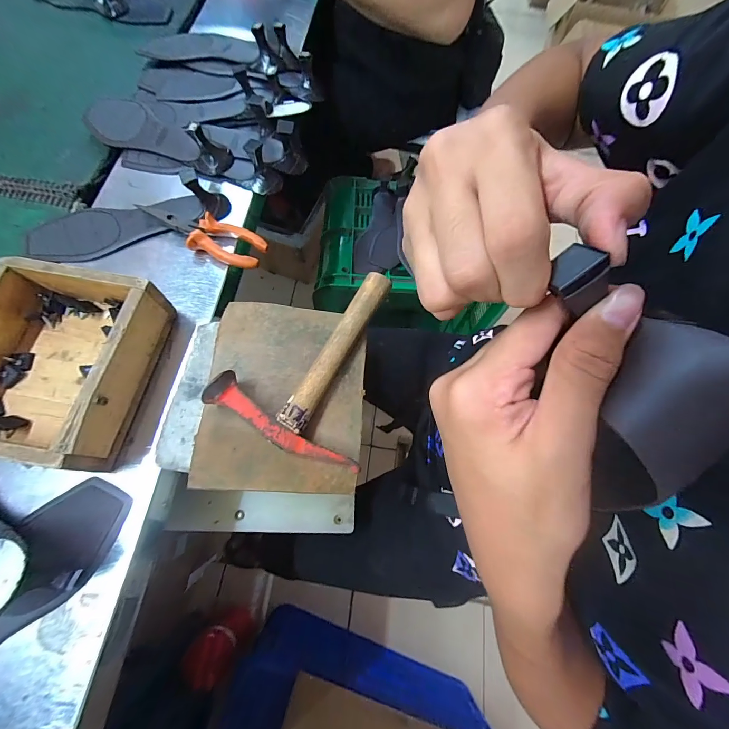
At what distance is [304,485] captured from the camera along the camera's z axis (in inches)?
11.71

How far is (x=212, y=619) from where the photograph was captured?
0.85 metres

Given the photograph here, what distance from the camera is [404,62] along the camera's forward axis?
0.67 meters

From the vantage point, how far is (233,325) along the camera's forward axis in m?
0.34

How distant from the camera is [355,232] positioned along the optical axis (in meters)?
0.71

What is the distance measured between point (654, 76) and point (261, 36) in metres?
0.54

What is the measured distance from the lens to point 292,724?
20.52 inches

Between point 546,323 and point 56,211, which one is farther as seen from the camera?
point 56,211

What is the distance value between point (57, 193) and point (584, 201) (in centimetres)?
62.0

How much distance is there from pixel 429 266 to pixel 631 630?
230mm

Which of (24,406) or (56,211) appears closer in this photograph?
(24,406)

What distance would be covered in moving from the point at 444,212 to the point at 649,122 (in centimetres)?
21.9

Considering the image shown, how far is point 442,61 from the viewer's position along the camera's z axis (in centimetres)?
67.3

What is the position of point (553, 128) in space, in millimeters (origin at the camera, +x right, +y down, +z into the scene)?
(159, -199, 280)

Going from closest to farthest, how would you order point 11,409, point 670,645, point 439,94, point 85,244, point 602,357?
point 602,357 → point 670,645 → point 11,409 → point 85,244 → point 439,94

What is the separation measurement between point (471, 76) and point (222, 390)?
0.84m

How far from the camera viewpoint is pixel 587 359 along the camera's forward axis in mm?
122

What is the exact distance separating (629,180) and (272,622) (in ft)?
3.73

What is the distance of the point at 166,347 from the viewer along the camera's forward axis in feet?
1.20

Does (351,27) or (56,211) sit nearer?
(56,211)

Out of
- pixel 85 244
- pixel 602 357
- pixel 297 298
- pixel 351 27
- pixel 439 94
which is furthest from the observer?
pixel 297 298

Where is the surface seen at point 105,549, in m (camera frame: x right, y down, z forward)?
(-0.235, 0.167, 0.301)

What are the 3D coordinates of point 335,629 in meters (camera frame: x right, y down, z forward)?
(-0.080, 0.739, 0.926)
